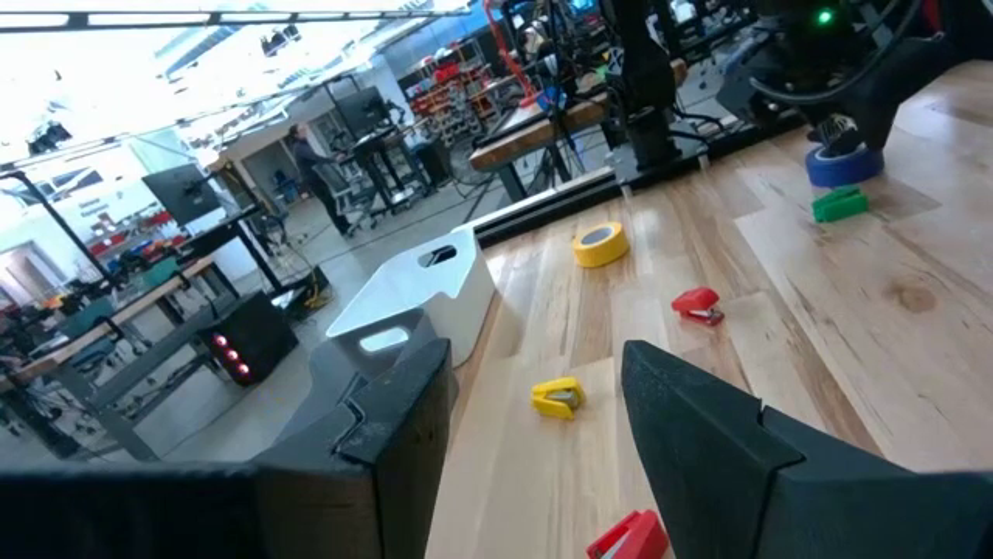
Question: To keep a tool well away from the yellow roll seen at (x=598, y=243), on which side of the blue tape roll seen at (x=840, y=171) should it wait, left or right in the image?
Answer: right

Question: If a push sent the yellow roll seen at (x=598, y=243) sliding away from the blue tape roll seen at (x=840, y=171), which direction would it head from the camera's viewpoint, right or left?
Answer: left

